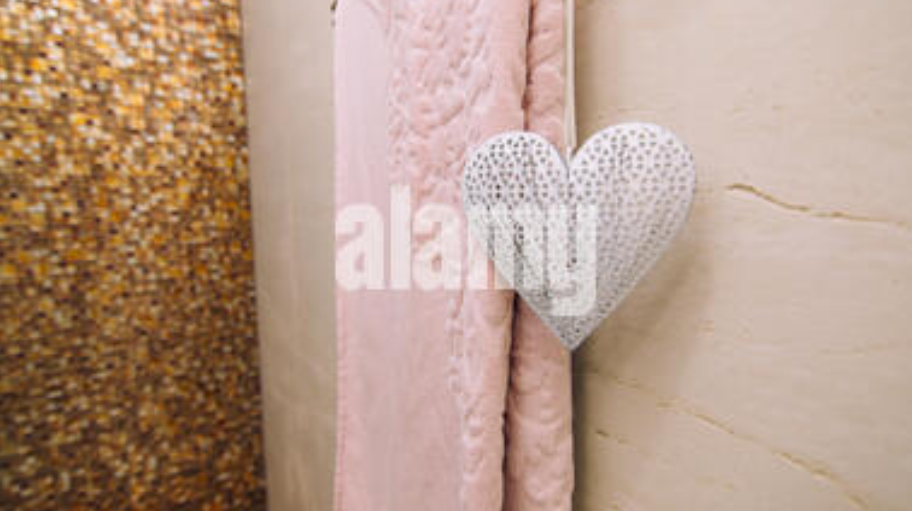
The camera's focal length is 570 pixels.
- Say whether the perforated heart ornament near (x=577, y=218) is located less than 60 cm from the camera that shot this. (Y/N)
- Y
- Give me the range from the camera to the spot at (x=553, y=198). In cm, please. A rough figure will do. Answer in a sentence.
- The spot at (x=553, y=198) is at a depth of 37 cm.
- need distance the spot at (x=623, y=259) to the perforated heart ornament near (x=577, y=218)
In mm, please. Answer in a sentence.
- The vector from the spot at (x=623, y=259) to the perforated heart ornament near (x=577, y=218) has a length of 38 mm.
